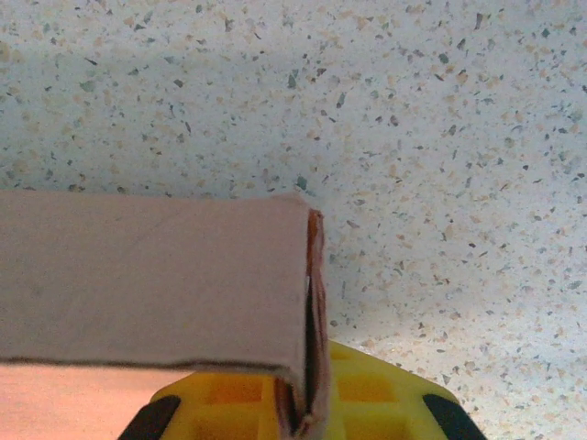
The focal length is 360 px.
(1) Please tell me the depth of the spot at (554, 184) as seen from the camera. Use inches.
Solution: 5 inches or so.
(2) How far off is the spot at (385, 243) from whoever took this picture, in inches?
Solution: About 5 inches from the camera.
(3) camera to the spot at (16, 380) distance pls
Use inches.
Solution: That's 4 inches.
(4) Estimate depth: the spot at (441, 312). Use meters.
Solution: I'd estimate 0.12 meters.
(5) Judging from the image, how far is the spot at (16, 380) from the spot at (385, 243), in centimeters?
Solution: It comes to 12 centimeters.
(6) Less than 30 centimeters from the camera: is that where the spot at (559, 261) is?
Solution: yep
